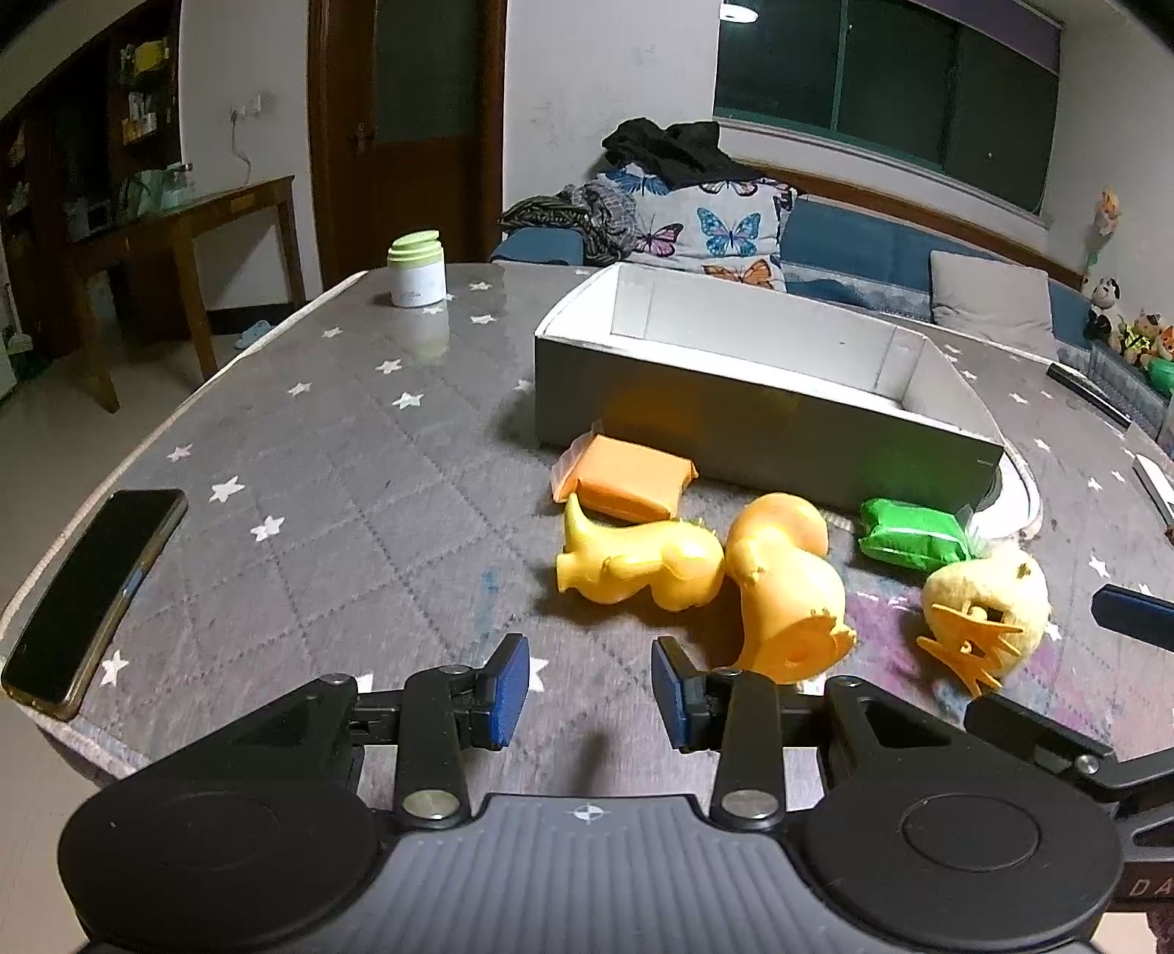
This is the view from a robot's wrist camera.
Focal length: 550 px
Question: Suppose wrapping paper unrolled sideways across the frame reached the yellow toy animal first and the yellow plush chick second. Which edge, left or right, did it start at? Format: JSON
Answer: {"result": "left"}

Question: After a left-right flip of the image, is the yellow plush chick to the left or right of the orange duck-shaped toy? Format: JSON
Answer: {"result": "left"}

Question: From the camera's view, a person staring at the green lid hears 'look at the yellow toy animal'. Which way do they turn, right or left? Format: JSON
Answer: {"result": "right"}

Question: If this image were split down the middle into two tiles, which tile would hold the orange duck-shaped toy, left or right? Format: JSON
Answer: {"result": "right"}

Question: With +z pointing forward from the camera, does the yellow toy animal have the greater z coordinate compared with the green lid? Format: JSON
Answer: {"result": "no"}

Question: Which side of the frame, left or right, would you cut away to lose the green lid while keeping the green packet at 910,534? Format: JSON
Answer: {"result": "left"}

